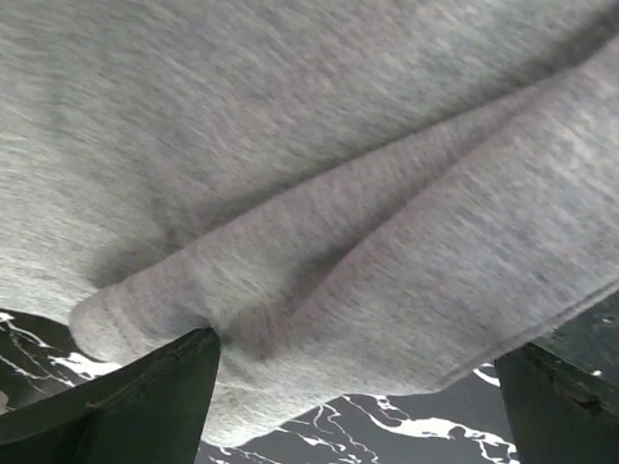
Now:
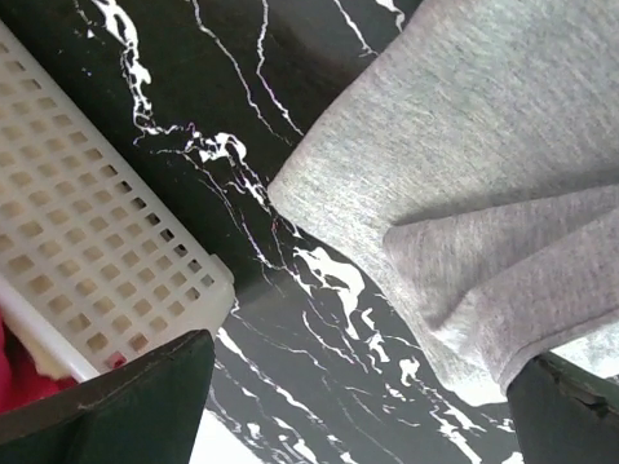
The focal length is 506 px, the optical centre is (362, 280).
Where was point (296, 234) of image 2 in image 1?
[42, 344]
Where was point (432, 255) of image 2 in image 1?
hidden
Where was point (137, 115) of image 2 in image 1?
out of view
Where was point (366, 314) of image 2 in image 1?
hidden
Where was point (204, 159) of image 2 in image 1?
out of view
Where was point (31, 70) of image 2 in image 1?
out of view
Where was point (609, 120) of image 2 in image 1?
[270, 201]
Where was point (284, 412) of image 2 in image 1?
out of view
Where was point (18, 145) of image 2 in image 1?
out of view
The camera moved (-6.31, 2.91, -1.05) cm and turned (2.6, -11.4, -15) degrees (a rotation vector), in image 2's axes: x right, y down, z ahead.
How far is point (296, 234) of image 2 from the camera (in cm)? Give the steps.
Same point in image 1: (42, 344)
Lens distortion: small
With the camera's turn undone = (42, 344) rotated by (-2.6, 11.4, 15) degrees = (159, 295)
Disparity in x = 159 - 296 = -137 px
Pixels from centre = 159 - 362 = -203 px
Depth = (focal length × move right - pixels from centre × move ahead) / disparity = (506 × (-6.31) - (-203) × (-1.05)) / (-137) = (-3192.86 - 213.15) / (-137) = -3406.01 / (-137) = 24.9 cm
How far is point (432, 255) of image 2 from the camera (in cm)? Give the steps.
Same point in image 1: hidden, so can't triangulate
Depth ≈ 18.0 cm
